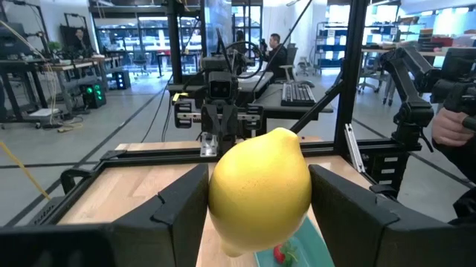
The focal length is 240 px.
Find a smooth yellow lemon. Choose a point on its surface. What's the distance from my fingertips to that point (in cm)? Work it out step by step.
Where the fingertips would meet: at (262, 177), depth ~ 11.0 cm
Smooth yellow lemon: at (260, 181), depth ~ 8.4 cm
Ahead = object depth - fingertip depth = 8.4 - 11.0 = -2.6 cm
Right of the fingertips ~ -0.3 cm
Down from the fingertips ~ -0.3 cm
Distance = sqrt(ahead**2 + right**2 + down**2) = sqrt((-2.6)**2 + (-0.3)**2 + (-0.3)**2) = 2.6 cm
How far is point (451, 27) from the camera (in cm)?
375.4
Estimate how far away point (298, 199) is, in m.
0.087
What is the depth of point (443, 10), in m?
3.850
